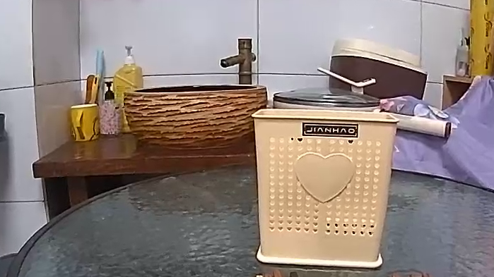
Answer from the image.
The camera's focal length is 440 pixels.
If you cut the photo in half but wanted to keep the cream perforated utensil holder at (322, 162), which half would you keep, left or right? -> right
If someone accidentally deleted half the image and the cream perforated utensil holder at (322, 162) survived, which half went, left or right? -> left
